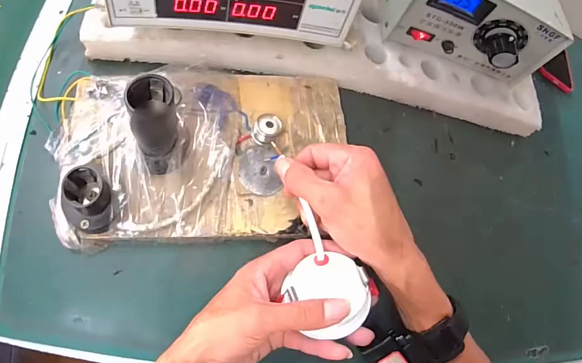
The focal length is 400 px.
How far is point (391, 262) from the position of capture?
28.9cm

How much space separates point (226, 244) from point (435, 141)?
262 millimetres

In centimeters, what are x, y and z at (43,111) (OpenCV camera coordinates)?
(-25.7, -8.2, 35.5)

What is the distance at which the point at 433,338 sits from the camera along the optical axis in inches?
11.36

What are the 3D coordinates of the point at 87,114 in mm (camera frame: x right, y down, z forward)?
(-188, -67, 333)

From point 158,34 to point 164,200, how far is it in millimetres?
168

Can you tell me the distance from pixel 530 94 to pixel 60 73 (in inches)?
22.44

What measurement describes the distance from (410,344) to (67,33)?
1.592ft

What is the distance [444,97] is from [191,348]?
359 mm

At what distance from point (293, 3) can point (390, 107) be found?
0.586 ft

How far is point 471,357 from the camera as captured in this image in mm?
299

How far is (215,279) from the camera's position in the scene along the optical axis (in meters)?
0.340

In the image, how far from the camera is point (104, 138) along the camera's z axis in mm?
325

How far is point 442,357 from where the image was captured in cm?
29.1

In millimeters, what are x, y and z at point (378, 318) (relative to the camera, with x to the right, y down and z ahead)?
(84, 125, 348)

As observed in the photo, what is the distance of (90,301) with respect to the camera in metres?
0.309

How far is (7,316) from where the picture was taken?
0.286 metres

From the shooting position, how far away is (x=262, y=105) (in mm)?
384
